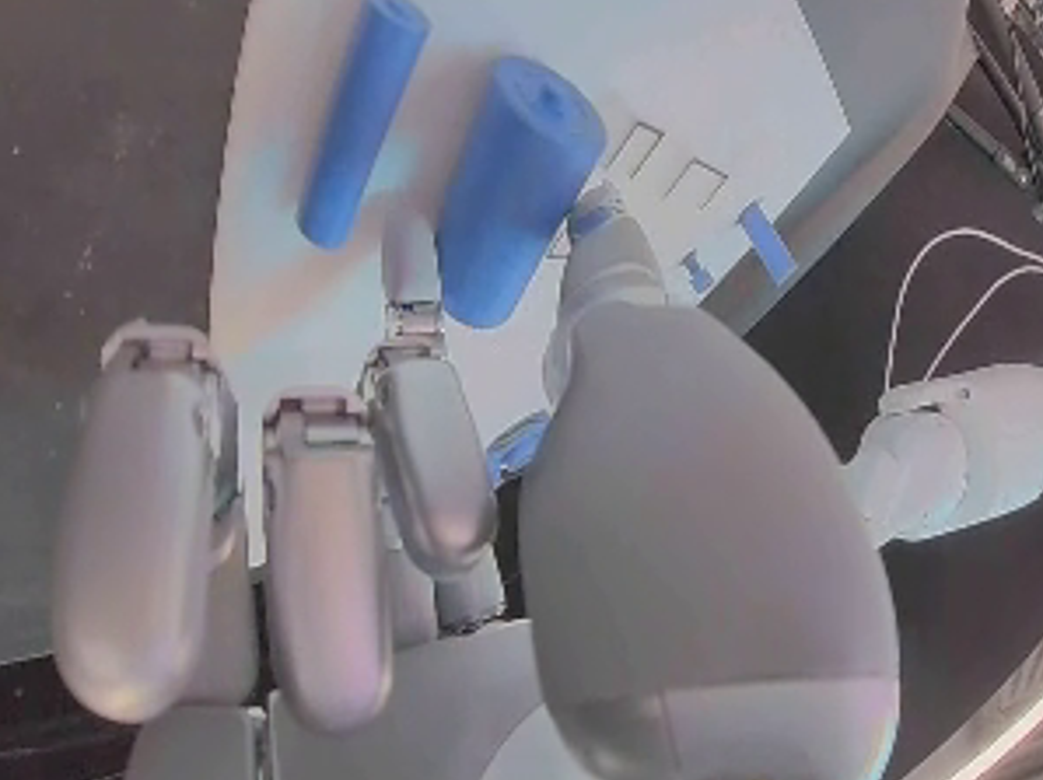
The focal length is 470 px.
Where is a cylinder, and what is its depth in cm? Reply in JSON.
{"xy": [530, 145], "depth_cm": 10.5}
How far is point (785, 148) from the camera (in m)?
0.253
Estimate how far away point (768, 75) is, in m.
0.183
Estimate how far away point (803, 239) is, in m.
0.495
